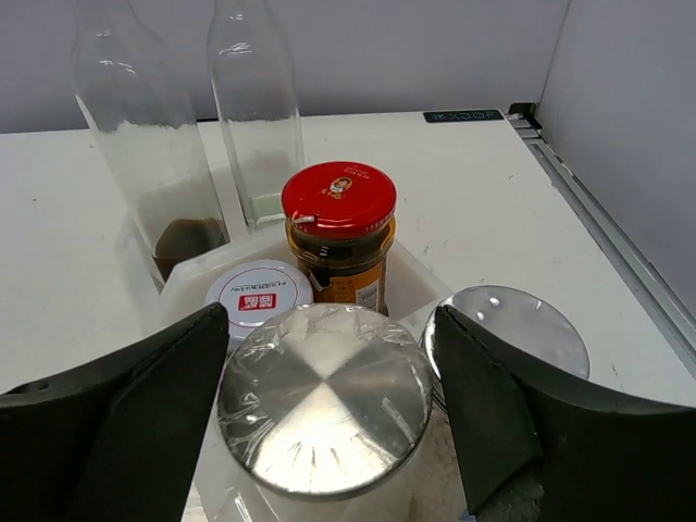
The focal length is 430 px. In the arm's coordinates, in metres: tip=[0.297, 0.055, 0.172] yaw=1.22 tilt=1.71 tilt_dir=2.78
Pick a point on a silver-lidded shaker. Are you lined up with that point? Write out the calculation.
Silver-lidded shaker: pixel (323, 408)
Spot straight below the gripper: (330, 314)
Offset right in the image: about -0.001 m
Offset up in the image: about -0.038 m
Image right, in the arm's axes = (cos(yaw), sin(yaw)) = (cos(1.22), sin(1.22)) = (0.344, 0.939)
Image up, in the arm's axes = (-sin(yaw), cos(yaw)) = (-0.939, 0.344)
Move = offset right * image right + offset up * image up = -0.001 * (0.344, 0.939) + (-0.038) * (-0.939, 0.344) = (0.035, -0.014) m
Target = tip + move = (0.297, 0.055) + (0.035, -0.014) = (0.332, 0.041) m
Length of the move = sqrt(0.035^2 + (-0.014)^2) = 0.038 m
Lined up (within 0.02 m)? 0.038 >= 0.02, so no
